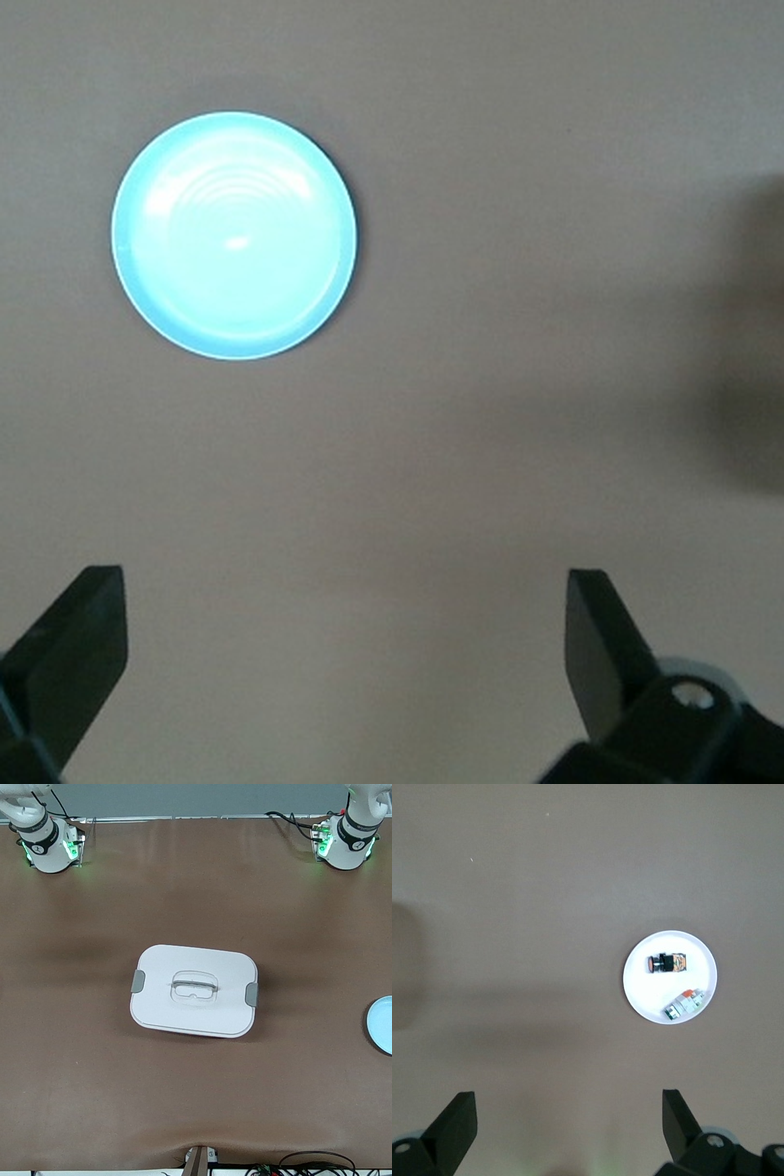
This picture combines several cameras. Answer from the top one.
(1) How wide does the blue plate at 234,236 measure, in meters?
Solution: Roughly 0.188 m
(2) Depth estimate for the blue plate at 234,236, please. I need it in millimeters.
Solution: Roughly 578 mm
